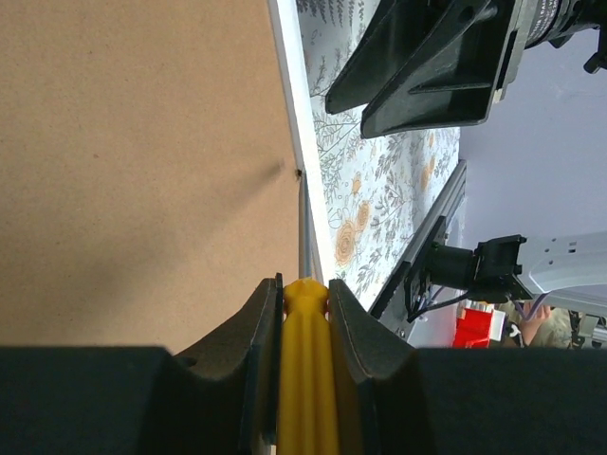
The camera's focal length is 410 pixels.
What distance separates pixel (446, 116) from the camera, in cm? Approximately 24.9cm.
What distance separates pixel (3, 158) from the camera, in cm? Approximately 10.9cm.
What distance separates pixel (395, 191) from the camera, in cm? Approximately 46.9cm.
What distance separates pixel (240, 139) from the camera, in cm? Approximately 19.2cm.
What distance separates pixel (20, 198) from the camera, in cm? Approximately 11.4cm.
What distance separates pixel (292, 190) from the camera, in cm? Approximately 23.7cm.
